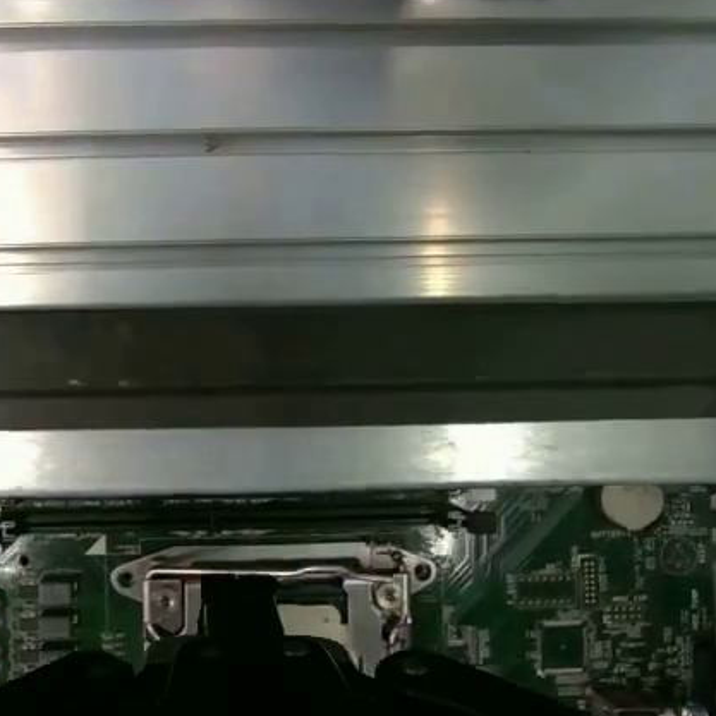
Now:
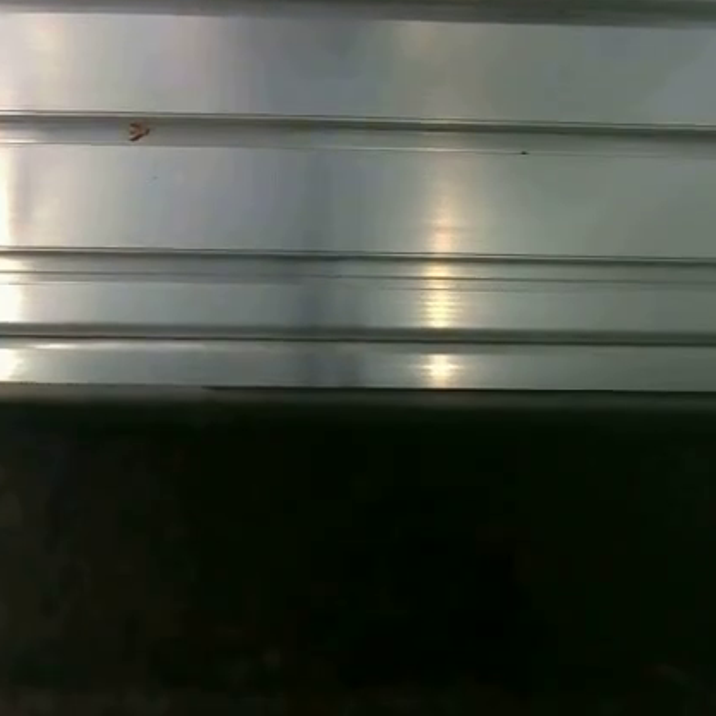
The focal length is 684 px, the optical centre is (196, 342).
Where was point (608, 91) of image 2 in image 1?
[597, 98]
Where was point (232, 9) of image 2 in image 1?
[288, 41]
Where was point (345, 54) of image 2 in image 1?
[381, 75]
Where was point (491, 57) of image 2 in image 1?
[501, 73]
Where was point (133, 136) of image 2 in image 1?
[208, 148]
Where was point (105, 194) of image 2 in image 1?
[188, 196]
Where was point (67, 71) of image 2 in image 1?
[155, 96]
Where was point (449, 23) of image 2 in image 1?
[465, 46]
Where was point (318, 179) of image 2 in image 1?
[361, 178]
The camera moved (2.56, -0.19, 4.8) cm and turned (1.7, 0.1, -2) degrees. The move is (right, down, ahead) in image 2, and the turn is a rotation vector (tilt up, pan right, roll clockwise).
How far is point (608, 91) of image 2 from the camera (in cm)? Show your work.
Same point in image 1: (597, 98)
Lens distortion: small
Corrected for the turn = (597, 98) rotated by (-1.7, -0.1, 2) degrees = (599, 135)
Parallax in y = 135 - 91 = 44 px
Pixels from centre = 135 - 342 = -207 px
Depth = (focal length * move down - pixels from centre * move ahead) / parallax = (684 * (-0.19) - (-207) * 4.8) / 44 = (-129.96 - (-993.6)) / 44 = 863.64 / 44 = 19.6 cm
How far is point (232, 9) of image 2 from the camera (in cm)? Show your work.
Same point in image 1: (288, 41)
Lens distortion: small
Corrected for the turn = (288, 41) rotated by (-1.7, -0.1, 2) degrees = (296, 68)
Parallax in x = 296 - 232 = 64 px
Pixels from centre = 296 - 196 = 100 px
Depth = (focal length * move right - pixels from centre * move ahead) / parallax = (684 * 2.56 - 100 * 4.8) / 64 = (1751.04 - 480) / 64 = 1271.04 / 64 = 19.9 cm
